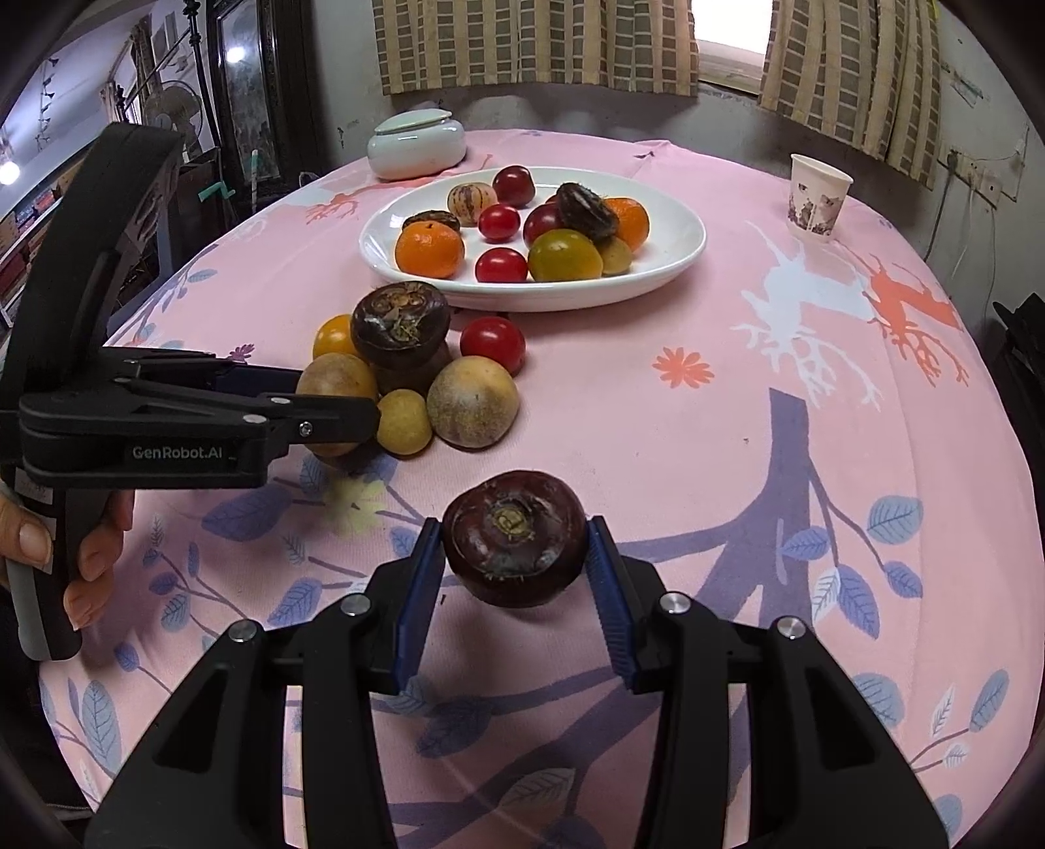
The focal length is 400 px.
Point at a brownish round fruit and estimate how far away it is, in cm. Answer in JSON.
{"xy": [474, 402], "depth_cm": 16.1}
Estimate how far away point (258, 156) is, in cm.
106.1
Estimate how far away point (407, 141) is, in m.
0.40
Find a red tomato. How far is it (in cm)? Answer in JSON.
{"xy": [494, 343], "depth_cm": 18.7}
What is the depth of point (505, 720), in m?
0.10
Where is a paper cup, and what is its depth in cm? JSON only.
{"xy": [817, 196], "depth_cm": 26.6}
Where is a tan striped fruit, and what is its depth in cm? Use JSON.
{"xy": [337, 383], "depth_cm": 15.3}
